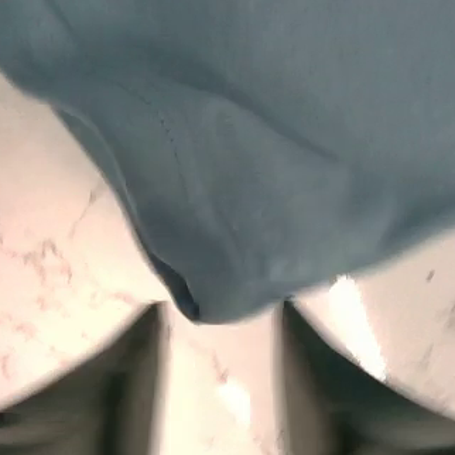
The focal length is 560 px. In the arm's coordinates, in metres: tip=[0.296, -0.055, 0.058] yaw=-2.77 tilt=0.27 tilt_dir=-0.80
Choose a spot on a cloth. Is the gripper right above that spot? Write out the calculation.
Cloth: pixel (216, 283)
Spot straight below the gripper: (228, 251)
Gap right in the image ≈ -0.003 m
Gap up in the image ≈ -0.011 m
Image right, in the arm's axes = (cos(yaw), sin(yaw)) = (cos(-2.77), sin(-2.77)) = (-0.932, -0.363)
Image up, in the arm's axes = (-sin(yaw), cos(yaw)) = (0.363, -0.932)
Move = gap right × image right + gap up × image up = -0.003 × (-0.932, -0.363) + (-0.011) × (0.363, -0.932) = (-0.001, 0.011) m
Target = tip + move = (0.296, -0.055) + (-0.001, 0.011) = (0.295, -0.044) m
Distance to move = √((-0.001)² + 0.011²) = 0.011 m
Lined up (within 0.02 m)? 0.011 < 0.02, so yes
